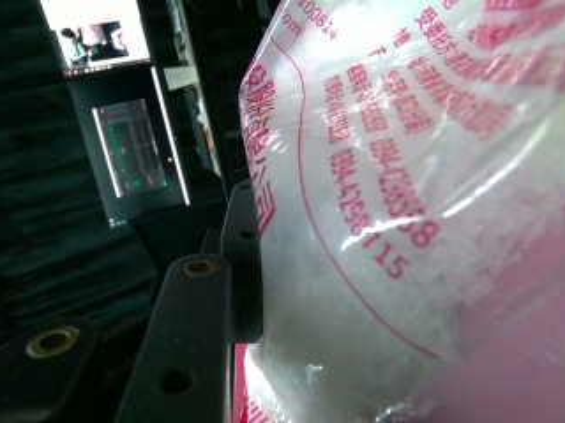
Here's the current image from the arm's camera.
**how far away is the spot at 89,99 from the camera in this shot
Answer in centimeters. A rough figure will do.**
149 cm

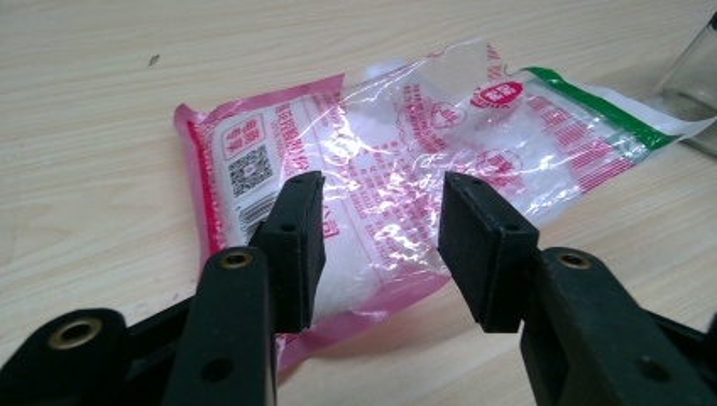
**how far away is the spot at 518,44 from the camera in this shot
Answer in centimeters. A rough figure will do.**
32 cm

